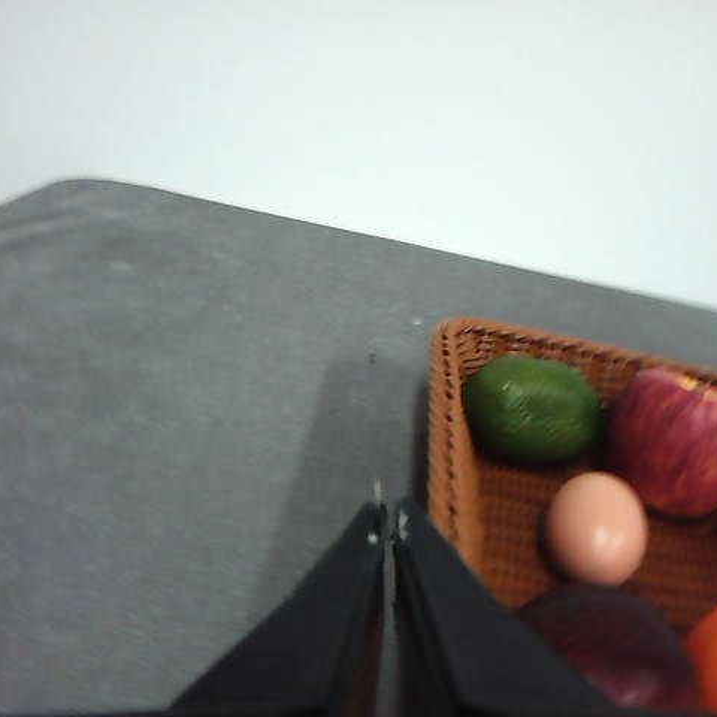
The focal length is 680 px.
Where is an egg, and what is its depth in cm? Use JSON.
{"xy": [596, 526], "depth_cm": 29.1}
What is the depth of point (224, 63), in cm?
68.0
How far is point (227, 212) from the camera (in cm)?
71.3
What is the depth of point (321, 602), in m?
0.089
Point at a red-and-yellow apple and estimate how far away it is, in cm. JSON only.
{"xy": [683, 438], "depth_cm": 33.6}
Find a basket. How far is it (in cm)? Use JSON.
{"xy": [496, 516], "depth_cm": 33.9}
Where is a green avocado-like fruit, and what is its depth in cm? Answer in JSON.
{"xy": [532, 407], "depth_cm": 35.5}
